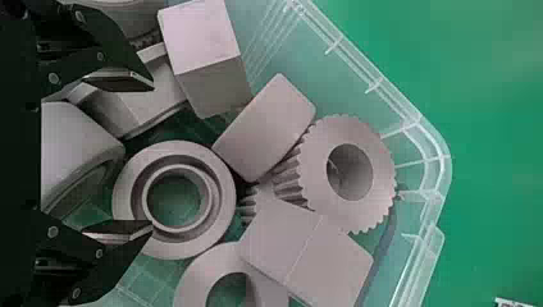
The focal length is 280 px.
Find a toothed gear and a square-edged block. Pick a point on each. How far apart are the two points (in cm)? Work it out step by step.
Toothed gear: at (340, 147), depth ≈ 25.8 cm
Square-edged block: at (204, 54), depth ≈ 19.6 cm
Difference in the image plane ≈ 12.8 cm
Depth difference = 25.8 - 19.6 = 6.2 cm
Total distance = √(difference in the image plane² + depth difference²) = √(12.8² + 6.2²) = 14.2 cm
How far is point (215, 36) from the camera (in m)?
0.197
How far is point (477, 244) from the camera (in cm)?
43.2
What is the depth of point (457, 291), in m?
0.397
